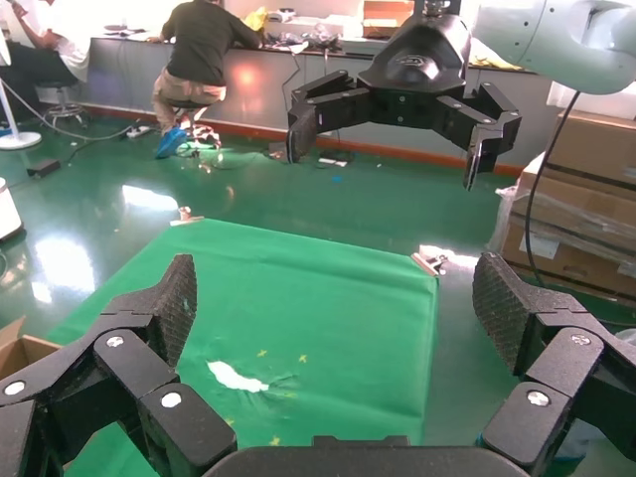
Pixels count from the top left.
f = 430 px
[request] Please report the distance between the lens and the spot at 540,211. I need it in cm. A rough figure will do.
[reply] 193
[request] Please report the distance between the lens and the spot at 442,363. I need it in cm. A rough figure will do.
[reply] 177
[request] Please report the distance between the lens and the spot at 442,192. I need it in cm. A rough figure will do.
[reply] 299
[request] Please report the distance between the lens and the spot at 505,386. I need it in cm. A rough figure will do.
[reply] 169
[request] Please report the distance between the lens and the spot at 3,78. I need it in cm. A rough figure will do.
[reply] 365
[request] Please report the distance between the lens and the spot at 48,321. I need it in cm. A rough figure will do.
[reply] 183
